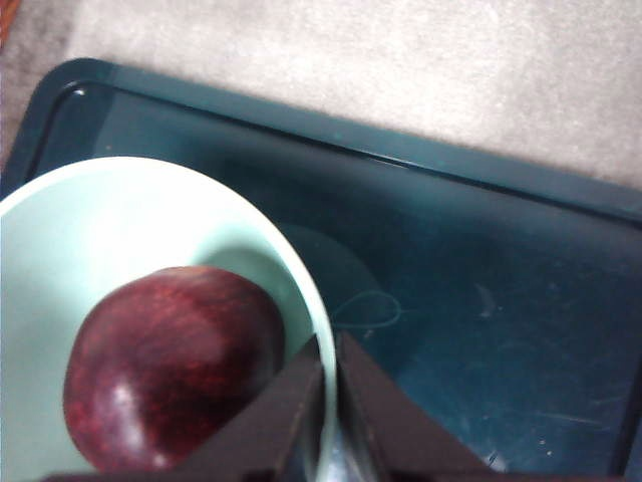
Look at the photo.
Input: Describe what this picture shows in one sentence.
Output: A shiny dark red fruit, which looks like a plum, sits in a pale green bowl on a dark teal tray, with a speckled grey surface behind it.
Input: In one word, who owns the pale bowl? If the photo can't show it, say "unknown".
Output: Unknown
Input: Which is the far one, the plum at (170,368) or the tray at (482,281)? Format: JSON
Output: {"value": "tray"}
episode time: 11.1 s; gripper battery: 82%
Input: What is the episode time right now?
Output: The episode time is 11.1 s.
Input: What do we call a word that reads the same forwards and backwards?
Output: A palindrome
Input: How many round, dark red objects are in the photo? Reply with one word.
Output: One
